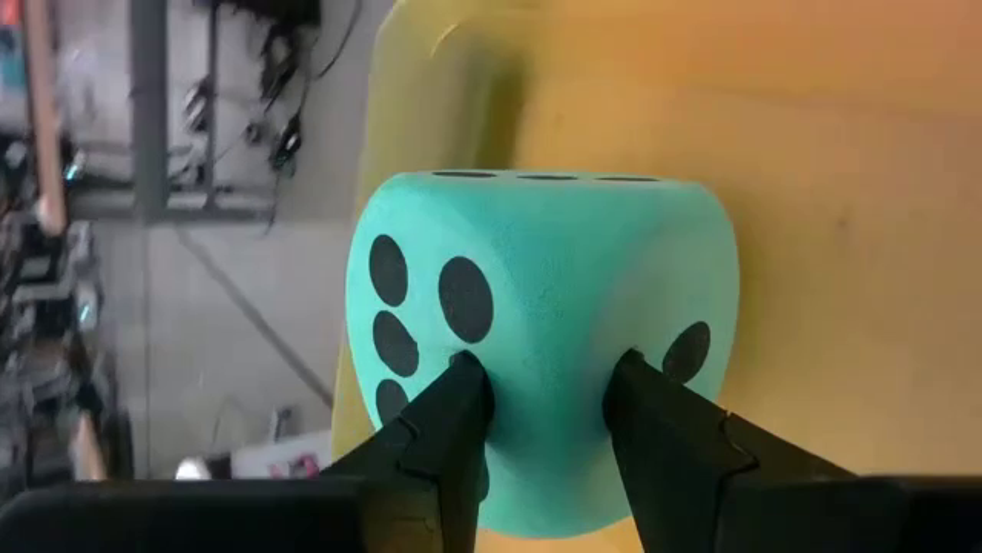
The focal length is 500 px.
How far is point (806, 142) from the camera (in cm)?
13.0
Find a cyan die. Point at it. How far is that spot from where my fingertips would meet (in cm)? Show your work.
Where the fingertips would meet: at (541, 369), depth ≈ 11.0 cm
Cyan die: at (545, 314), depth ≈ 9.0 cm
Ahead = object depth - fingertip depth = 9.0 - 11.0 = -2.0 cm
Right of the fingertips ≈ -0.1 cm
Down from the fingertips ≈ -1.3 cm
Total distance = √(ahead² + right² + down²) = √((-2.0)² + (-0.1)² + (-1.3)²) = 2.4 cm
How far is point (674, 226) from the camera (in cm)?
10.1
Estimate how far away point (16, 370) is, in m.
4.008
